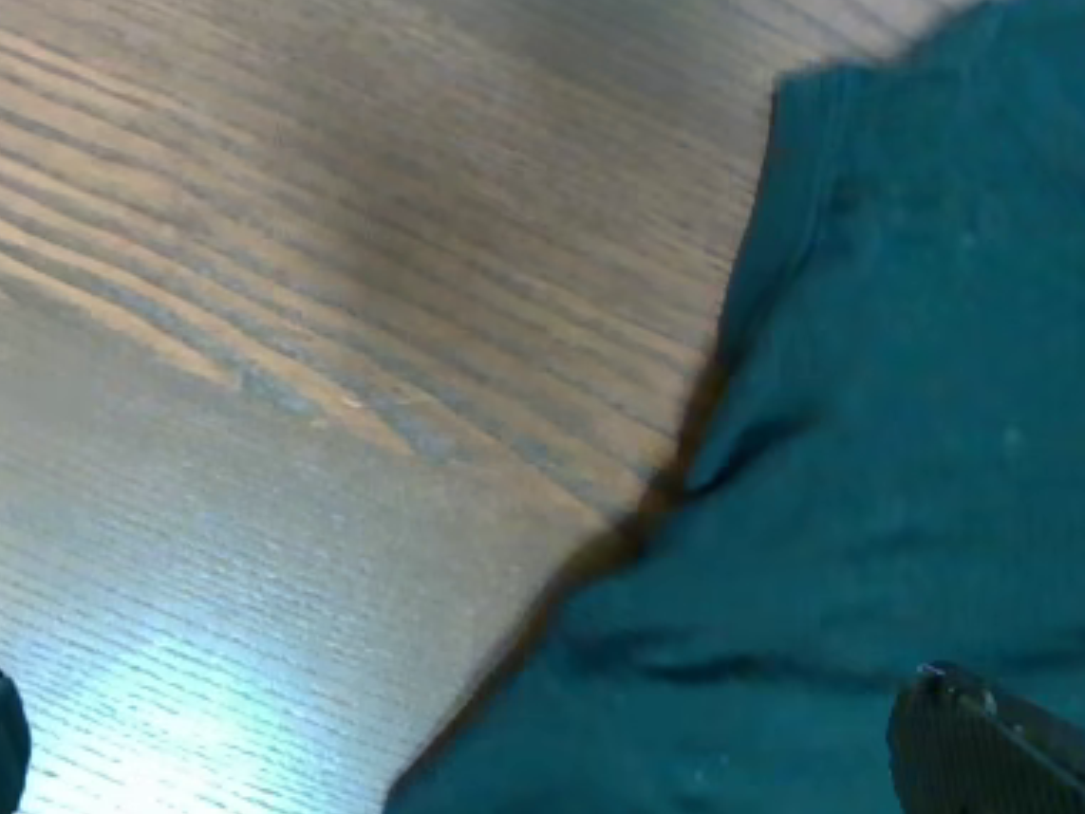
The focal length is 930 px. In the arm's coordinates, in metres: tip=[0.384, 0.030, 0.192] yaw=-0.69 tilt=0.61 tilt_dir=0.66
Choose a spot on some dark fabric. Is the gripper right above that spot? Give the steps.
Dark fabric: pixel (1029, 473)
Spot straight below the gripper: (361, 579)
Error right in the picture ≈ 0.235 m
Error up in the picture ≈ 0.037 m
Picture right, in the arm's axes = (cos(yaw), sin(yaw)) = (cos(-0.69), sin(-0.69)) = (0.771, -0.637)
Picture up, in the arm's axes = (-sin(yaw), cos(yaw)) = (0.637, 0.771)
Move = error right × picture right + error up × picture up = 0.235 × (0.771, -0.637) + 0.037 × (0.637, 0.771) = (0.205, -0.121) m
Target = tip + move = (0.384, 0.030) + (0.205, -0.121) = (0.589, -0.091) m
Length of the move = √(0.205² + (-0.121)²) = 0.238 m
Lined up (within 0.02 m)? 0.238 ≥ 0.02, so no
